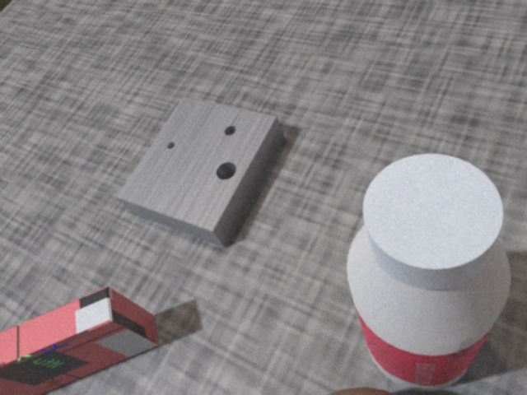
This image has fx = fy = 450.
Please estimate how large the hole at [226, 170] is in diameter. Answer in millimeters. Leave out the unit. 12
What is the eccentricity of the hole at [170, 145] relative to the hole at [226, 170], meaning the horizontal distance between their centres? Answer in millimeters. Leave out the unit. 44
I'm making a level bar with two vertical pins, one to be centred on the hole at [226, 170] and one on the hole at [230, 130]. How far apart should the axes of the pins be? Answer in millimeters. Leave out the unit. 29
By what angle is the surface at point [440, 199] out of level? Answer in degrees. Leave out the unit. 0
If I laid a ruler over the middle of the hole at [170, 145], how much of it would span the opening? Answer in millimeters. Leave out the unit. 5
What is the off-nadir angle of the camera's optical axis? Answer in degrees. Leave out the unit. 35
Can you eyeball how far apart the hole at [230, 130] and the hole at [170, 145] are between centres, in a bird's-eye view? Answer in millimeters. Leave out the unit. 38
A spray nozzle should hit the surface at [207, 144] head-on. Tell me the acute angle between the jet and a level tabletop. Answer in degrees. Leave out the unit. 90
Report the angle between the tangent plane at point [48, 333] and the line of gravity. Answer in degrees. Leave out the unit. 90
